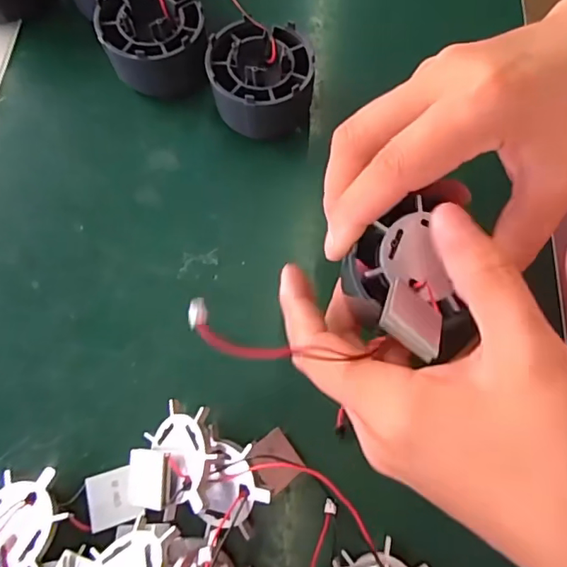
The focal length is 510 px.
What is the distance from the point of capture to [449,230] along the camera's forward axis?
158 millimetres

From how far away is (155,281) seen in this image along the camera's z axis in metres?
0.25

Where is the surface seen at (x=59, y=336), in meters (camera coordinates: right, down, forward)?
(-0.100, 0.023, 0.242)

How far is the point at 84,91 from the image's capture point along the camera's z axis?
0.908 feet

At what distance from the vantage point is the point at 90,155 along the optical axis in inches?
10.53

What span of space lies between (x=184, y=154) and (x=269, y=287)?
8.5cm

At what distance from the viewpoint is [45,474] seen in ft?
0.72

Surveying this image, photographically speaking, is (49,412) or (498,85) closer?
(498,85)

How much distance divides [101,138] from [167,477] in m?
0.17

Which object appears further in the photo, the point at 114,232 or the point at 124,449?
the point at 114,232

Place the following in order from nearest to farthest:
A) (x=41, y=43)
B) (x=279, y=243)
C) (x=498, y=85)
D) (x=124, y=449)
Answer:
(x=498, y=85) → (x=124, y=449) → (x=279, y=243) → (x=41, y=43)

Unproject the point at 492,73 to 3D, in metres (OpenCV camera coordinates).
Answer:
(0.067, -0.068, 0.152)

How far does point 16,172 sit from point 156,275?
0.302 ft

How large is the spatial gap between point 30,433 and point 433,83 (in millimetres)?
215

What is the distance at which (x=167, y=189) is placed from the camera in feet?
0.86

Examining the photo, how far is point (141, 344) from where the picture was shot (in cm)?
24.1

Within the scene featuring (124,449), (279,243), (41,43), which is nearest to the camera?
(124,449)

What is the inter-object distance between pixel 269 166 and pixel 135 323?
0.10m

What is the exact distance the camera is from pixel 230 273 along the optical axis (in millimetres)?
250

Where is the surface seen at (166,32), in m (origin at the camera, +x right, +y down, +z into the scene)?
(-0.057, -0.124, 0.244)

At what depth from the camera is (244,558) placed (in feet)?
0.72

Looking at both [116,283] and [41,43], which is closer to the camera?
[116,283]

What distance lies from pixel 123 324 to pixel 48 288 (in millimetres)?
40
